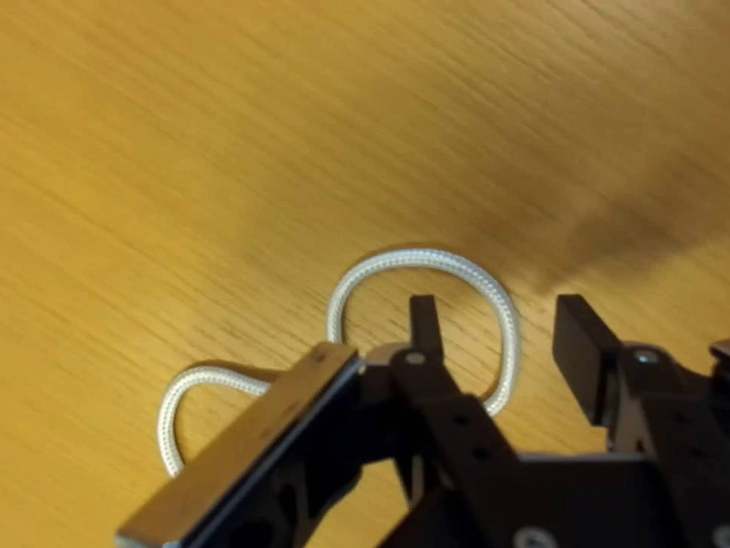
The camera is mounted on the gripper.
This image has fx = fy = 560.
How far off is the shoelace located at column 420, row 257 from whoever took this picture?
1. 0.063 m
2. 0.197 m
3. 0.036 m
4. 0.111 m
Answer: 2
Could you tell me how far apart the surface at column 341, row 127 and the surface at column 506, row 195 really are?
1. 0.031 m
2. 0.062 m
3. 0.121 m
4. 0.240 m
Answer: 2
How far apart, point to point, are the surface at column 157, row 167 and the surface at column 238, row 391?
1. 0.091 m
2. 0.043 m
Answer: 1
